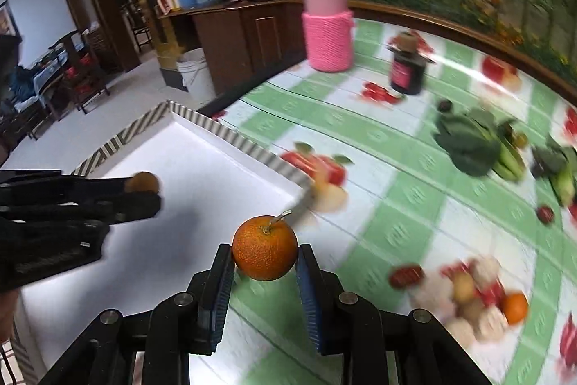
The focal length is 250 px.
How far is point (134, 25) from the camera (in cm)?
334.0
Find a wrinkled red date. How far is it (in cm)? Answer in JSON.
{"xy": [407, 275], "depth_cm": 15.4}
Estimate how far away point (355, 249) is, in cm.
19.0
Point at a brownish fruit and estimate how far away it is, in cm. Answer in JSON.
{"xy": [144, 180], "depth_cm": 16.5}
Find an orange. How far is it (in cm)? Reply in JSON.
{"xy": [264, 249], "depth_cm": 10.5}
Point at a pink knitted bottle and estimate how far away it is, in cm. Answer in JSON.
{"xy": [328, 23], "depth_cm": 30.8}
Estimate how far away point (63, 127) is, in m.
2.304
